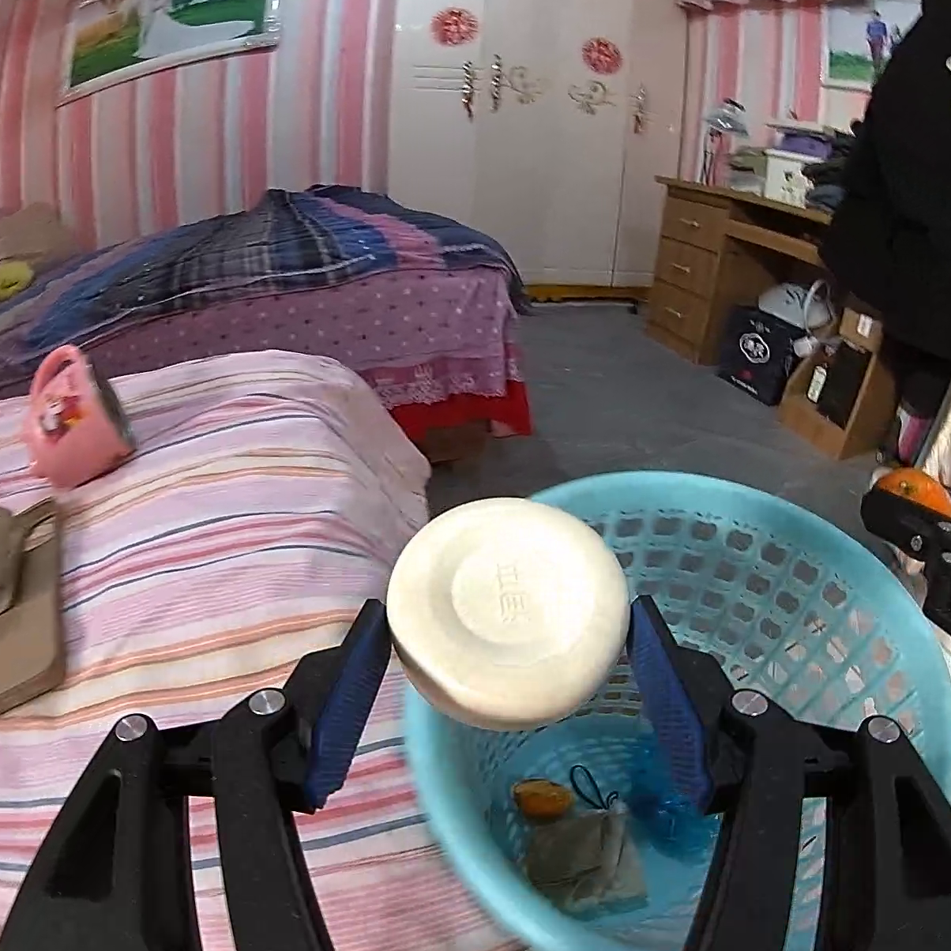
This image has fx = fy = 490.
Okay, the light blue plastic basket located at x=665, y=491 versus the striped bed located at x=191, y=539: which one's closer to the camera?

The striped bed.

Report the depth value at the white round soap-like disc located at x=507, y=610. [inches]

4.3 in.

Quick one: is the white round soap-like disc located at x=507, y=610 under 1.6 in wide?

No.

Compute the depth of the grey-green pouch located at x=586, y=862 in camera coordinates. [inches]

9.9 in.

